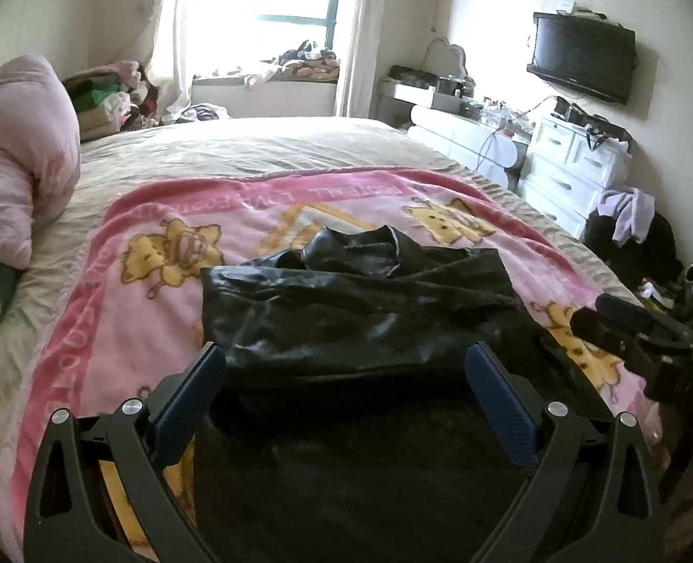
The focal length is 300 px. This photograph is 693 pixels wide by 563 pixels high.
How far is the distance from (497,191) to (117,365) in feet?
3.498

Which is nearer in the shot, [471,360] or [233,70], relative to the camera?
[471,360]

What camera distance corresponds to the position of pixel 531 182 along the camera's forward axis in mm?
1382

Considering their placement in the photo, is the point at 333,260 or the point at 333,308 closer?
the point at 333,308

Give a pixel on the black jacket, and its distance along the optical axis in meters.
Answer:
[359,315], 0.345 meters

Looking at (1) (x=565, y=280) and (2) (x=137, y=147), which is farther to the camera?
(2) (x=137, y=147)

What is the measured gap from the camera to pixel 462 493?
20.0cm

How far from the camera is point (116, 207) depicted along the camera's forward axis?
1.668 ft

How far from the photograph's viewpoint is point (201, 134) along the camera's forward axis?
3.633ft

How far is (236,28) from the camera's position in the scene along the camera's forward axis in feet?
6.768

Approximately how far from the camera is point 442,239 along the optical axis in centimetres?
56.1

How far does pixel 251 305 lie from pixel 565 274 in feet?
2.026

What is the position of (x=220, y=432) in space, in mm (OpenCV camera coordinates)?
(-113, 139, 226)

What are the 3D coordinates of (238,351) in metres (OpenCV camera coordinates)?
(-0.105, 0.069, 0.270)

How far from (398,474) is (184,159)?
41.05 inches

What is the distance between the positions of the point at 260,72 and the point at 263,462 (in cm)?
289.8

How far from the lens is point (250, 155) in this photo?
0.891m

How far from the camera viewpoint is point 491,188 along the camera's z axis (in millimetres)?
892

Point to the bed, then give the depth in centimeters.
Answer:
(258, 147), 96.8 centimeters
